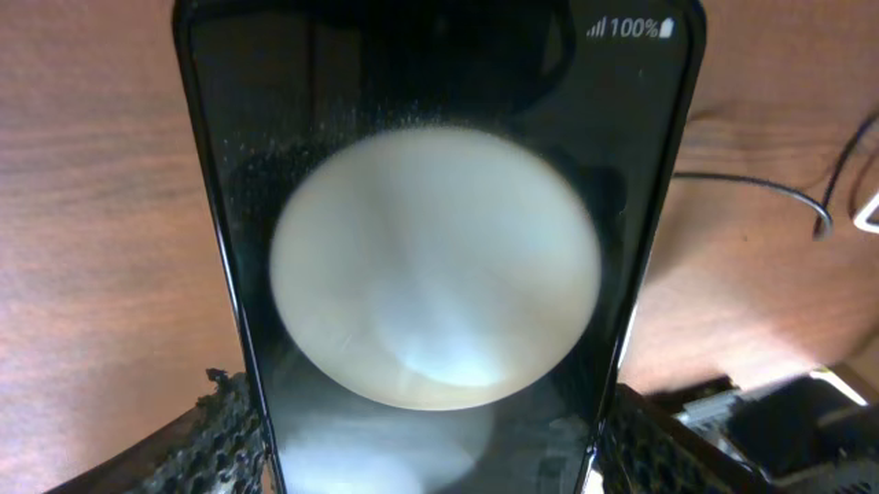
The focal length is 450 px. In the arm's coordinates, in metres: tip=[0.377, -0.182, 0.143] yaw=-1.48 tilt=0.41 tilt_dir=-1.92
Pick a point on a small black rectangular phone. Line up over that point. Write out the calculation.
Small black rectangular phone: pixel (559, 74)
Where the gripper would land: (435, 405)
Gap right in the picture ≈ 0.020 m
Gap up in the picture ≈ 0.065 m
Picture right, in the arm's axes = (cos(yaw), sin(yaw)) = (cos(-1.48), sin(-1.48)) = (0.091, -0.996)
Picture up, in the arm's axes = (-sin(yaw), cos(yaw)) = (0.996, 0.091)
Move = gap right · picture right + gap up · picture up = 0.020 · (0.091, -0.996) + 0.065 · (0.996, 0.091) = (0.067, -0.014) m
Target = tip + move = (0.377, -0.182) + (0.067, -0.014) = (0.444, -0.196) m
Length of the move = √(0.067² + (-0.014)²) = 0.068 m
Lined up to begin with (within 0.02 m)? 0.068 ≥ 0.02, so no
